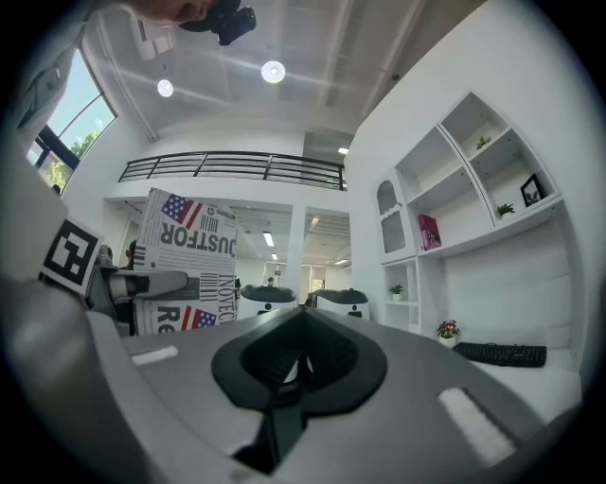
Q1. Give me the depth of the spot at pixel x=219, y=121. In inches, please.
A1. 111.6 inches.

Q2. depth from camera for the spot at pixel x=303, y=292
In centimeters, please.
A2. 521.2 centimeters.

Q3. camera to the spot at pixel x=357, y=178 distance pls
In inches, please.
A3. 80.7 inches.

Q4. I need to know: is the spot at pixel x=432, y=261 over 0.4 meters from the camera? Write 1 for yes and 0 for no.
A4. 1

